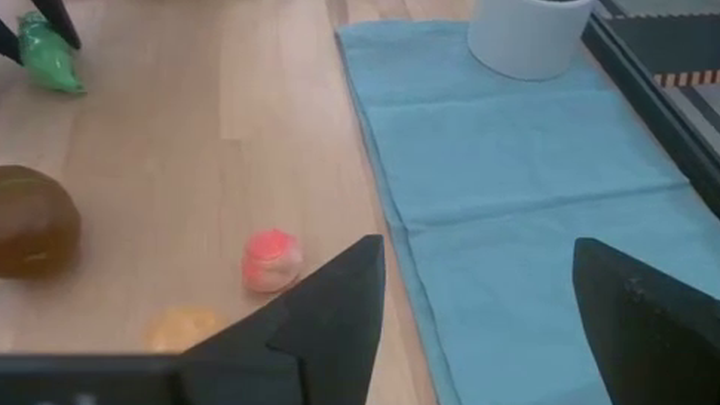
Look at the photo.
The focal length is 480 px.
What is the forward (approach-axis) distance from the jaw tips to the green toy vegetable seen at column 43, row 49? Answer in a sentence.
The gripper's remaining advance to be level with the green toy vegetable seen at column 43, row 49 is 9.9 inches.
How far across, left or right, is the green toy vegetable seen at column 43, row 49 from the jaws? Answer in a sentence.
The left/right gap between the gripper fingers and the green toy vegetable seen at column 43, row 49 measures 11.1 inches left.
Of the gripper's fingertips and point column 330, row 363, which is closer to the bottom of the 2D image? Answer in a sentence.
Point column 330, row 363 is nearer the bottom of the 2D image than the gripper's fingertips.
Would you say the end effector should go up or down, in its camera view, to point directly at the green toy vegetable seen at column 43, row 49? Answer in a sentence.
For the fingers to point right at the green toy vegetable seen at column 43, row 49, the wrist-cam view says move up.
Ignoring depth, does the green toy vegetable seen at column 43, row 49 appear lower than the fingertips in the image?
No.
